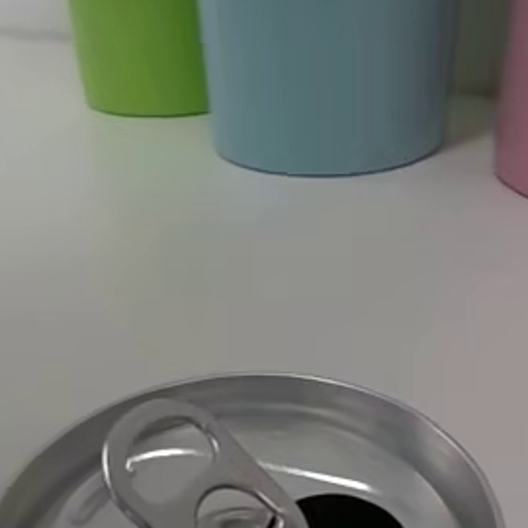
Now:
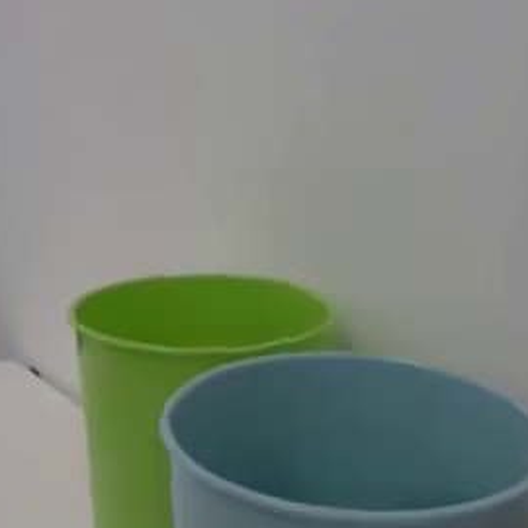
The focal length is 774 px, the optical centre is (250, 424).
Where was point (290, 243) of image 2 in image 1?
out of view
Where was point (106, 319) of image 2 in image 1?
out of view
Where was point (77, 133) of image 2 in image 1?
out of view
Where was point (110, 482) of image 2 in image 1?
out of view
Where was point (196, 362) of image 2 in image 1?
out of view
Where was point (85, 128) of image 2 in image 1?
out of view
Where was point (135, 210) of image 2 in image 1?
out of view
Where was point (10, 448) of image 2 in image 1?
out of view
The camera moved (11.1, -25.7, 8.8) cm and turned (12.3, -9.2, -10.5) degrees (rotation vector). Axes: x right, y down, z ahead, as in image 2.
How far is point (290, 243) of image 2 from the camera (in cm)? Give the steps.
Match in image 1: out of view, so can't triangulate
Depth by eye ~ 52.7 cm
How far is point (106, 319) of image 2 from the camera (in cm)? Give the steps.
Match in image 1: out of view, so can't triangulate
Depth by eye ~ 51.1 cm
